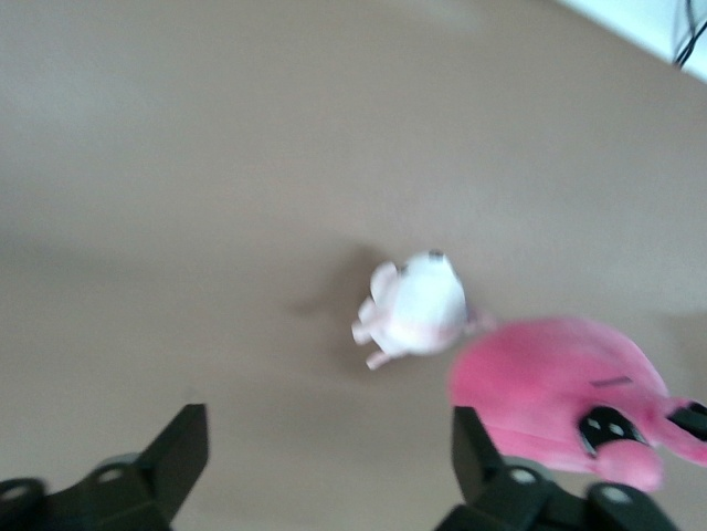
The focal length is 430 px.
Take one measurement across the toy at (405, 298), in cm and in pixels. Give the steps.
True span ≈ 13.7 cm
Opposite edges: (387, 262), (435, 353)
Span in the image = sqrt((435 - 387)^2 + (353 - 262)^2) = 103 px
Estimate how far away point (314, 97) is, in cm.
53.3
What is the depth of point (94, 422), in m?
0.55
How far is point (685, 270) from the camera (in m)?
0.71
